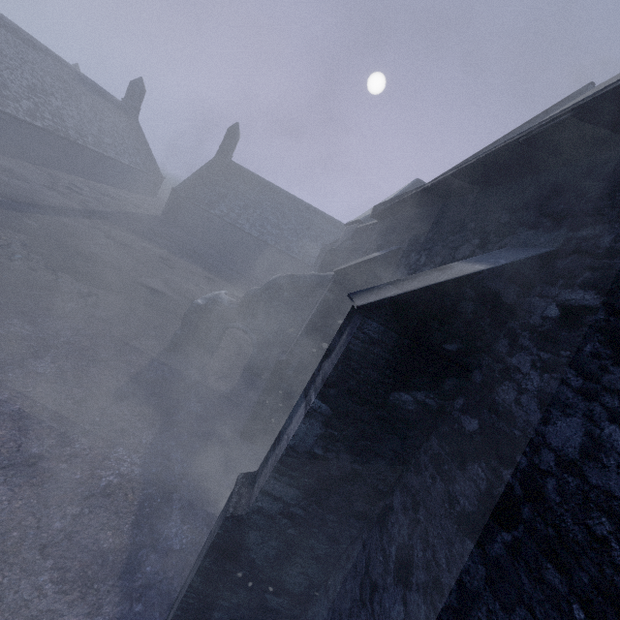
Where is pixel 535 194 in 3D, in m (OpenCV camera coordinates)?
(2.27, -1.17, 3.13)

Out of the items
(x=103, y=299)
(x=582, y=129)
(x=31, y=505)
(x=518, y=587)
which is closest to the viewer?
(x=518, y=587)

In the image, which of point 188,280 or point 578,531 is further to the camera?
point 188,280

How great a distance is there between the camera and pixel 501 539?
1796mm

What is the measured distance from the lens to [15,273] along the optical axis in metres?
9.49

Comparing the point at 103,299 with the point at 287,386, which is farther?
the point at 103,299

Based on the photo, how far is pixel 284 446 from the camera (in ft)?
9.92

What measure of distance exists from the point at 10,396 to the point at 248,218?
3053 centimetres

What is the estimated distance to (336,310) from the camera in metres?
7.05

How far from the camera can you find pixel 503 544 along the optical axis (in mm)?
1771

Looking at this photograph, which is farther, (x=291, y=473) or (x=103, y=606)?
(x=103, y=606)

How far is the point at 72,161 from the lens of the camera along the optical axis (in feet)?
94.6

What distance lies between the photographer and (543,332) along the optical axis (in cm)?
222

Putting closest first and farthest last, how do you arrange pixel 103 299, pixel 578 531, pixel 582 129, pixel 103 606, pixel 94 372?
pixel 578 531, pixel 582 129, pixel 103 606, pixel 94 372, pixel 103 299

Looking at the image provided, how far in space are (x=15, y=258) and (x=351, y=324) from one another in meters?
12.7

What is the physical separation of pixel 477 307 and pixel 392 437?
1395 millimetres

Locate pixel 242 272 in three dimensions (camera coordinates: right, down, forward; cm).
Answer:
(-588, -326, 2708)

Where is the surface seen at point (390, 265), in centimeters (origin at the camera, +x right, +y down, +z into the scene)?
(177, -96, 678)

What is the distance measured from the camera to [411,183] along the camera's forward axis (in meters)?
21.0

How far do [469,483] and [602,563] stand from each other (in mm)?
853

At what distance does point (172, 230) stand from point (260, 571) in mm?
30329

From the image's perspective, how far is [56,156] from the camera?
27125mm

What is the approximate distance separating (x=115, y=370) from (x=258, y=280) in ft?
65.7
